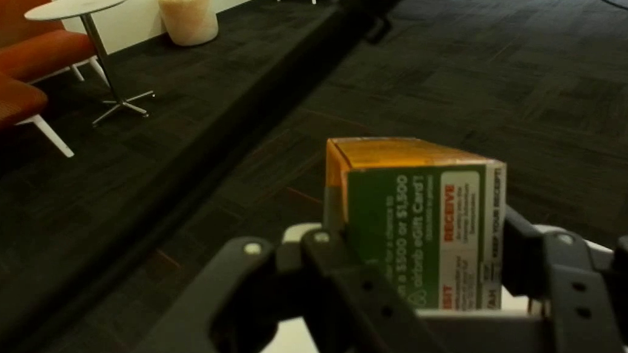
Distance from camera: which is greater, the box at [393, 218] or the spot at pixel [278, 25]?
The spot at pixel [278, 25].
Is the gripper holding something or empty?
It appears to be holding something.
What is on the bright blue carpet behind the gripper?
The carpet is dark, not bright blue; a table stands on it.
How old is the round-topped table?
The photo can't show that.
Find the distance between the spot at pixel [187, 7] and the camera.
4.04 meters.
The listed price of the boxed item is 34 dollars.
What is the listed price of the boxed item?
34 dollars
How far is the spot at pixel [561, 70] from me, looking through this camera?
2.63 meters.
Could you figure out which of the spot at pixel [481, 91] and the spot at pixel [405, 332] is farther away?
The spot at pixel [481, 91].
